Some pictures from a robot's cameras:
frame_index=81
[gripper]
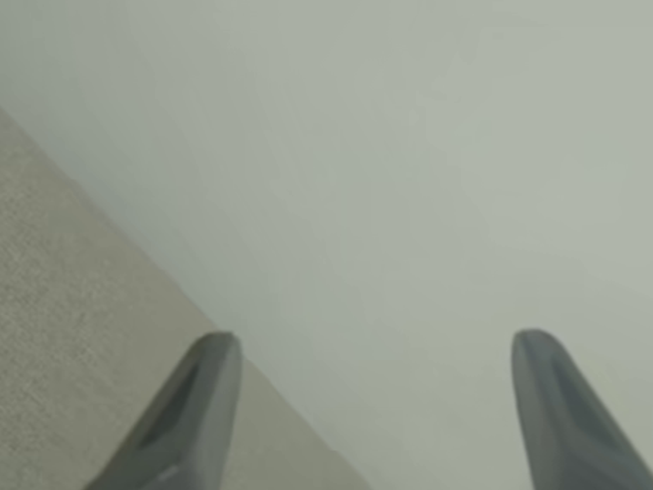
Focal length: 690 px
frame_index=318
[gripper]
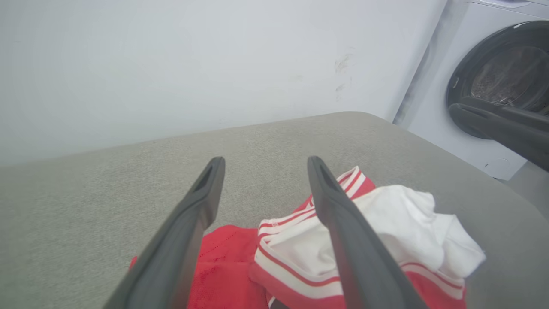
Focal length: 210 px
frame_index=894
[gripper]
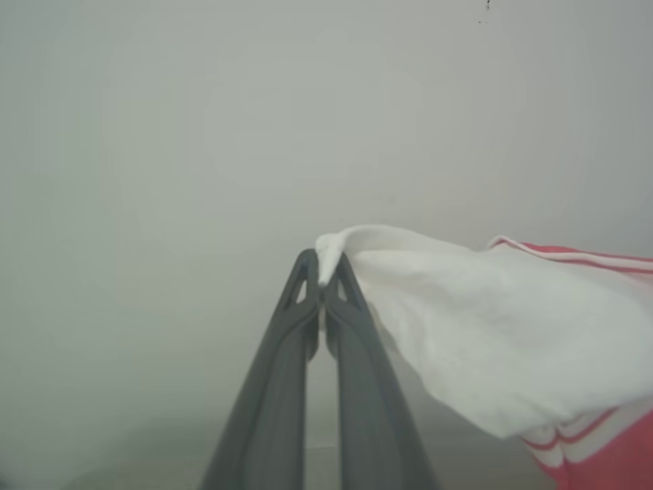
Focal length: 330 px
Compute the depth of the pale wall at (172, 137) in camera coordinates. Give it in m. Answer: 0.349
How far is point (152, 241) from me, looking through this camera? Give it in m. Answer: 0.385
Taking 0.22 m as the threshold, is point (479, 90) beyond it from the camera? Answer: Yes.
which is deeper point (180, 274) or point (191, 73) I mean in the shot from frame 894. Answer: point (180, 274)
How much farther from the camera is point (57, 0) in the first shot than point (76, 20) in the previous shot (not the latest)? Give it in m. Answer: 0.178
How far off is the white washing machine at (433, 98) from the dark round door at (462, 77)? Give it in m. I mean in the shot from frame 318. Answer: 0.139
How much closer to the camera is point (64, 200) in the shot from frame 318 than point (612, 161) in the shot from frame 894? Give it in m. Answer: 0.105
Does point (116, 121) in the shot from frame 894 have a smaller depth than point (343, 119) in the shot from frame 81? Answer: Yes.
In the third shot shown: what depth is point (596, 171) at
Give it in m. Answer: 0.358
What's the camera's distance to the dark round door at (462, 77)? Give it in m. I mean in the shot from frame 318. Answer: 0.884
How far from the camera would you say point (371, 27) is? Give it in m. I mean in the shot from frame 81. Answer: 0.563
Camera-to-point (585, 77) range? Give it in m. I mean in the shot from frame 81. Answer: 0.591
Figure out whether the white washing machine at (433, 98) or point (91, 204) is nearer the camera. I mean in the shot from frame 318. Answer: point (91, 204)
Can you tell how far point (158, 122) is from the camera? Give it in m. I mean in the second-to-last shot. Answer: 0.531
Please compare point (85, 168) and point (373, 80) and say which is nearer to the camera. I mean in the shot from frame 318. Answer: point (85, 168)
